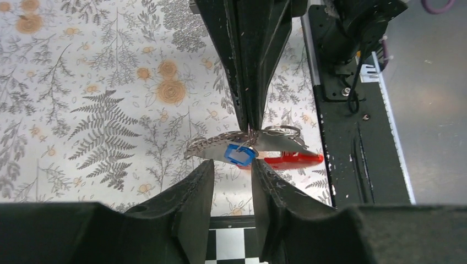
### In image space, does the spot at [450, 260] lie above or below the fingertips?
Below.

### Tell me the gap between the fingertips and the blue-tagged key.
0.9 centimetres.

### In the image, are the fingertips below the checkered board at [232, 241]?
No.

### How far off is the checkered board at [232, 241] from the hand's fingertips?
19.0 centimetres.

